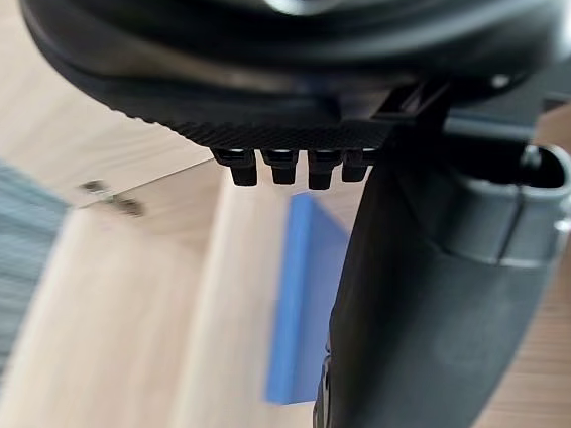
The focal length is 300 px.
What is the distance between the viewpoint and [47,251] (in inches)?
24.41

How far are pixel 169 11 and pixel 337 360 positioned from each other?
66 mm

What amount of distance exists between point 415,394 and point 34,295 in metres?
0.741

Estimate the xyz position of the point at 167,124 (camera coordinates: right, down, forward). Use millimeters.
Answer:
(-25, -19, 68)

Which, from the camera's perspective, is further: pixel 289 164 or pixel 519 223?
pixel 289 164

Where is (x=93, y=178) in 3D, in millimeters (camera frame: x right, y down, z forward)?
(-299, -55, 499)

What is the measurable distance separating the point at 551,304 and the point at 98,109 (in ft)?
2.123

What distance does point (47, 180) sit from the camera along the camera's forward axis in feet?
1.777

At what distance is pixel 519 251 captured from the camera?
0.132ft

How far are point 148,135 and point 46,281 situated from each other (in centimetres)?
39.9

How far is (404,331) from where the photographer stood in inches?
1.88

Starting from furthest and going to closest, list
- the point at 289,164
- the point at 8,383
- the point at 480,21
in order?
the point at 8,383, the point at 289,164, the point at 480,21

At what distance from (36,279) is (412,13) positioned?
0.757 meters

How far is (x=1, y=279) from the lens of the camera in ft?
1.840

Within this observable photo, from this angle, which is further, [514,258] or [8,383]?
[8,383]

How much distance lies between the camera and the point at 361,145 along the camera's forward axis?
0.072 metres

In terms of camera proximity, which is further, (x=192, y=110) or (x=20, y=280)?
(x=20, y=280)

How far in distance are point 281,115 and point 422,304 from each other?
0.039 metres

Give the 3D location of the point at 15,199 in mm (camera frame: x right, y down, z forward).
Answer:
(-502, -26, 598)

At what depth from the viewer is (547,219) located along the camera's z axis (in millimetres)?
39

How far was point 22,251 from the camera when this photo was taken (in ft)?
1.944

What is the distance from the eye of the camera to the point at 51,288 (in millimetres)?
575

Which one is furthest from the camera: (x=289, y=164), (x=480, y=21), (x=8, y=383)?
(x=8, y=383)
